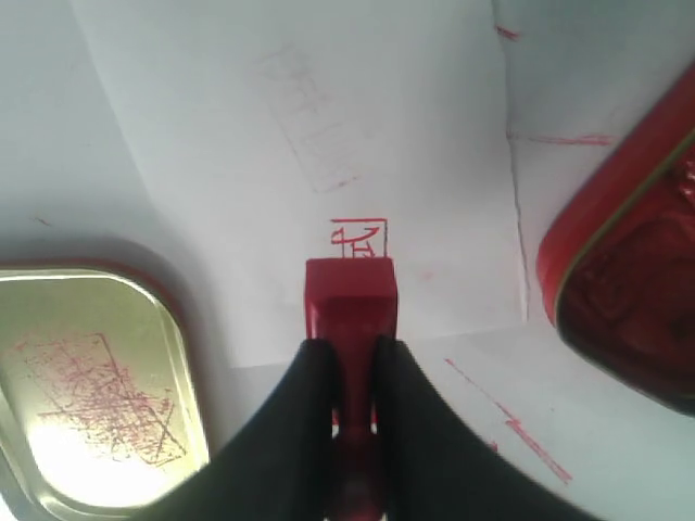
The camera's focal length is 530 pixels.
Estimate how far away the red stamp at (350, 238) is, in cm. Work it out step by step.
True span ≈ 1.7 cm
Edge pixels: (330, 238), (387, 238)
Span in pixels = 387 - 330 = 57 px
Depth = focal length * true span / span in pixels = 530 * 1.7 / 57 = 15.8 cm
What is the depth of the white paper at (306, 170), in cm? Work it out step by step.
True span ≈ 10.3 cm
Edge pixels: (146, 184), (507, 154)
Span in pixels = sqrt((507 - 146)^2 + (184 - 154)^2) = 362 px
Depth = focal length * true span / span in pixels = 530 * 10.3 / 362 = 15.1 cm
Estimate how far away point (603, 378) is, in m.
0.179
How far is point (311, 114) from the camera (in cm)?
14.5
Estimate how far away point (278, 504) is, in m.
0.061
